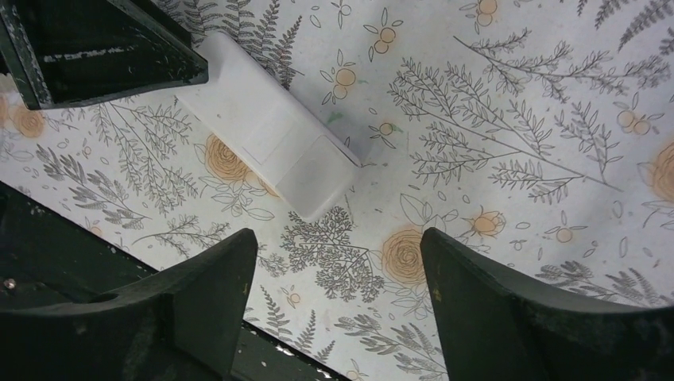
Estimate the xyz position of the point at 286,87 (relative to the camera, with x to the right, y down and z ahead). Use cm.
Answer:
(-3.6, -7.2, 23.3)

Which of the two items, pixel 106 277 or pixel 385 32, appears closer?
pixel 385 32

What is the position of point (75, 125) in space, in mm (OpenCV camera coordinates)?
(-208, -54, 267)

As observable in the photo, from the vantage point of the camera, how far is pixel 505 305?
7.4 cm

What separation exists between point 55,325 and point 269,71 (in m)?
0.213

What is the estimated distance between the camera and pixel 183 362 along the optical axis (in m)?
0.082

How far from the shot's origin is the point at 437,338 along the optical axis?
0.242m

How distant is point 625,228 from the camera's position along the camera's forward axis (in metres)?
0.210

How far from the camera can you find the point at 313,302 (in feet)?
0.835

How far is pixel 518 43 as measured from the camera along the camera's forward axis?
20.4 cm

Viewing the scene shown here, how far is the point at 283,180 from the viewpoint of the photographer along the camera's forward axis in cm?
22.5

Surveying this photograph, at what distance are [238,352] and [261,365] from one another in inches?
0.82

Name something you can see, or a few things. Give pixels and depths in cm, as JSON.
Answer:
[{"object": "remote control", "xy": [269, 126], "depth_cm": 22.1}]

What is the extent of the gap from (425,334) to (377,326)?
0.034 meters

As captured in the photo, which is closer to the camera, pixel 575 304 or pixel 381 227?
pixel 575 304

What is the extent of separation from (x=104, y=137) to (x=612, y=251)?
0.366 meters

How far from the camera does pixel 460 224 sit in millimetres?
227

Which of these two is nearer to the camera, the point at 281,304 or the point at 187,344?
the point at 187,344
